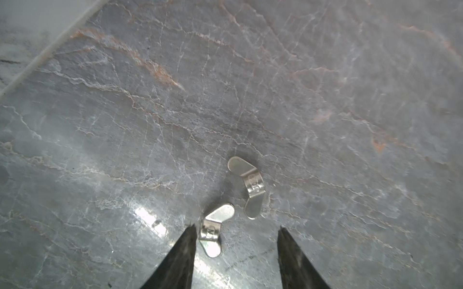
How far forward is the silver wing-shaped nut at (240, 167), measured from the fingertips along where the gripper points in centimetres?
about 6 centimetres
